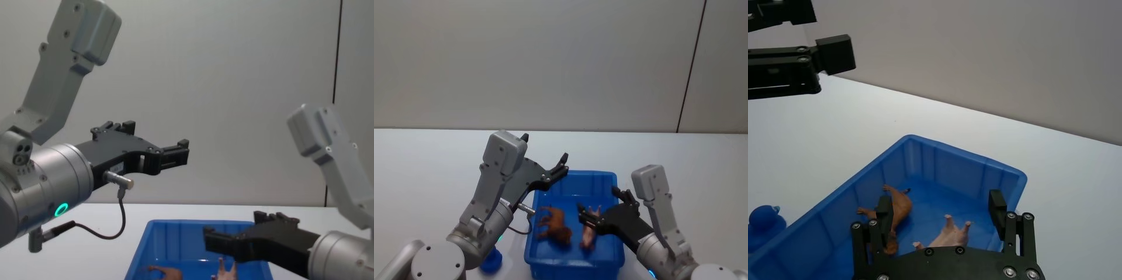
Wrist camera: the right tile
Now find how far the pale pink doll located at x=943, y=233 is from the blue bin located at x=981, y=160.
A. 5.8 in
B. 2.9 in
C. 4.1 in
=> C.
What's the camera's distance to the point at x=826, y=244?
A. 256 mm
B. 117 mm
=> A.
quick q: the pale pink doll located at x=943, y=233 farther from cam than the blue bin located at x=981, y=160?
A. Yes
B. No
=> B.
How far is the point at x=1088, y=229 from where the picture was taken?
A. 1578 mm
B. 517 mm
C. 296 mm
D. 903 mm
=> C.
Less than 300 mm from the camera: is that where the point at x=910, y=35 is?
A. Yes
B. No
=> B.
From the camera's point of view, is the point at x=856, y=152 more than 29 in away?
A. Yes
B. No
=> B.
